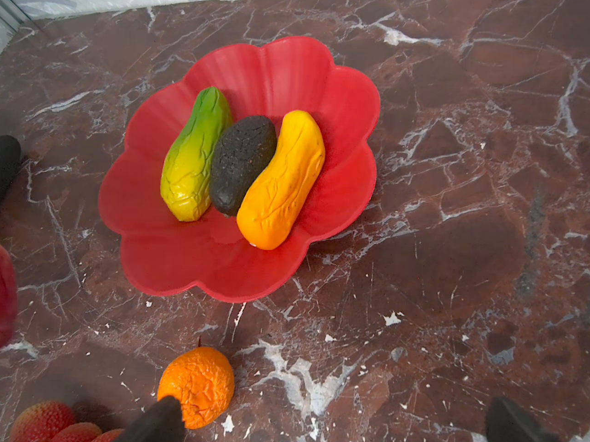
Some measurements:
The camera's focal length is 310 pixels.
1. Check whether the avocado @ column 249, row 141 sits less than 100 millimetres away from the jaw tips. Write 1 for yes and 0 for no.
0
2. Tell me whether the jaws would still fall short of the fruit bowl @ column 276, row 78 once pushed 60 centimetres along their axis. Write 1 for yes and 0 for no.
0
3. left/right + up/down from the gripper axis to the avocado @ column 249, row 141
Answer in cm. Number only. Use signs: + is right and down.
-6.8, -3.3
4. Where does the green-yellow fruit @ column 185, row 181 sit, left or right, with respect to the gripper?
left
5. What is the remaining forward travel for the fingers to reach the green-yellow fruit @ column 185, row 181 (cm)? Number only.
20.5
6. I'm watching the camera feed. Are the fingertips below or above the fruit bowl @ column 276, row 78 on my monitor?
below
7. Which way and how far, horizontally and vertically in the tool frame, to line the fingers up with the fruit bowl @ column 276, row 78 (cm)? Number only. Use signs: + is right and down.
-5.2, -7.7
